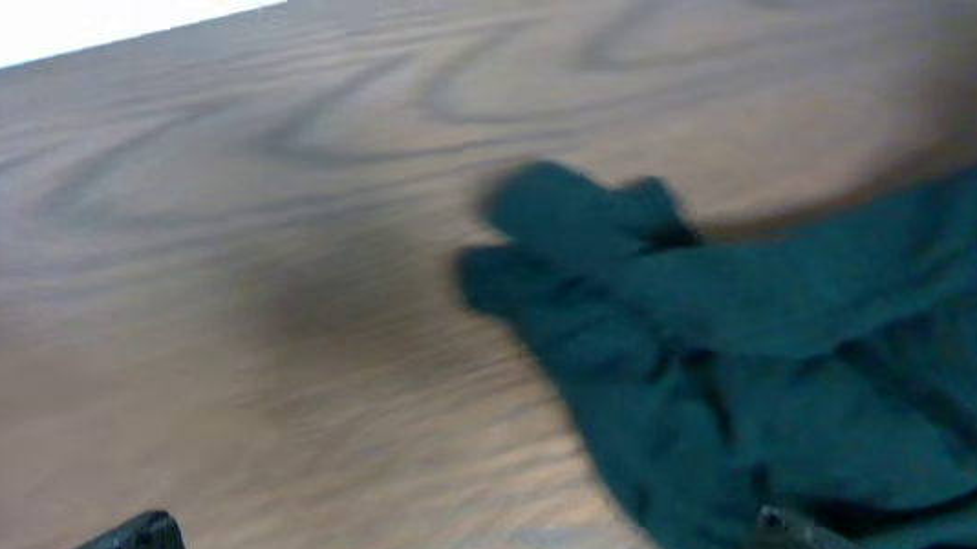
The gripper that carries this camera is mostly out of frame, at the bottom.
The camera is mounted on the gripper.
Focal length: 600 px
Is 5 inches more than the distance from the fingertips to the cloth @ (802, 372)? No
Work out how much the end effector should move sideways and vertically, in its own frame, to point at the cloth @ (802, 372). Right: 6.8 inches / down: 3.2 inches
